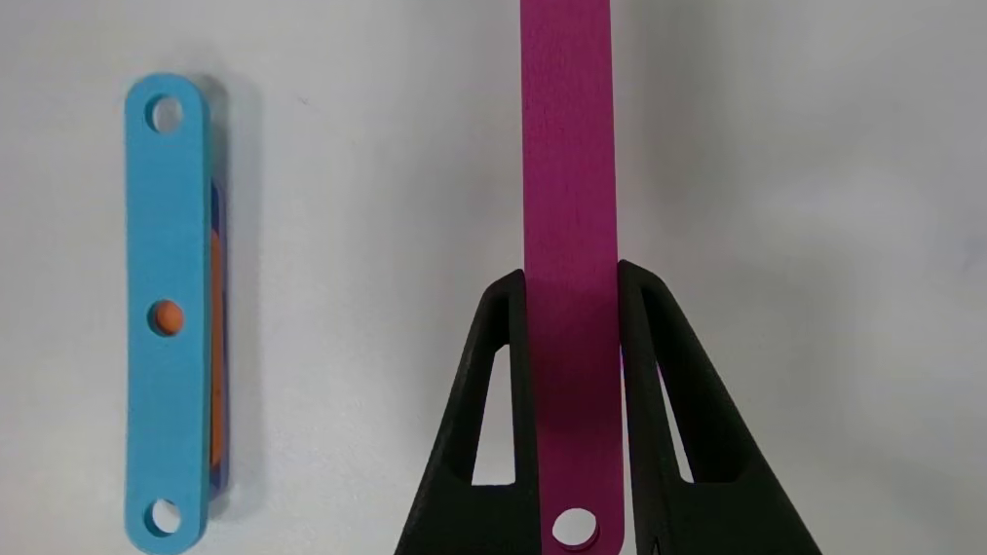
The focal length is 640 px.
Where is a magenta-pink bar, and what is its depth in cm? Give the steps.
Pixel: (572, 251)
Edges: (523, 269), (617, 266)
Size in the image = √((617 − 523)² + (269 − 266)²) = 94 px
Real size ≈ 1.9 cm
Depth = focal length × real size ÷ size in the image = 640 × 1.9 ÷ 94 = 12.9 cm
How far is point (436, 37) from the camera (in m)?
0.161
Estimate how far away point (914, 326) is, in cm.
15.7
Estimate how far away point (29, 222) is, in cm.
16.8
